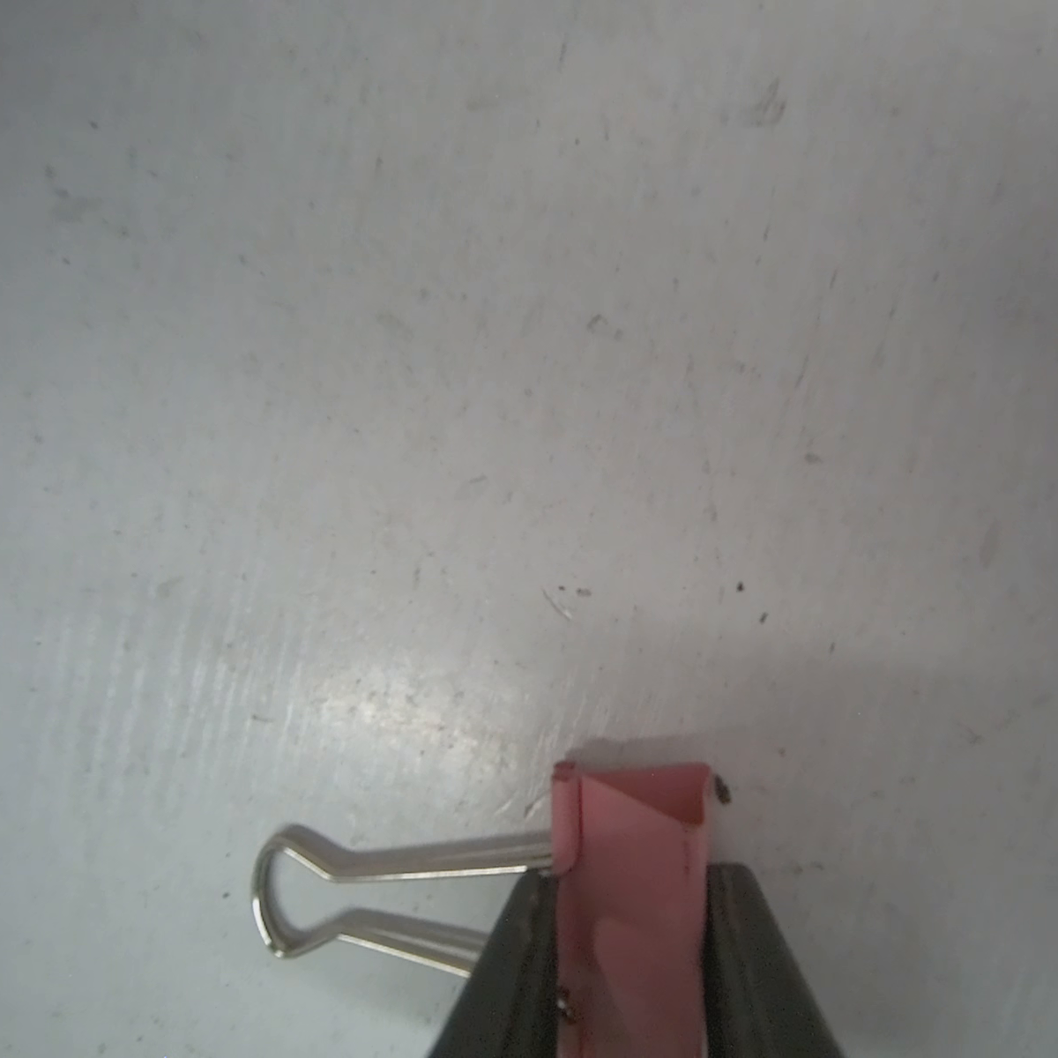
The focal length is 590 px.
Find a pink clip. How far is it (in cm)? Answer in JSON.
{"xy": [632, 843], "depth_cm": 8.1}
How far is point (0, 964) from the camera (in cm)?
10.8
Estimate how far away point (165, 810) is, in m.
0.10
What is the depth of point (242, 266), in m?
0.09
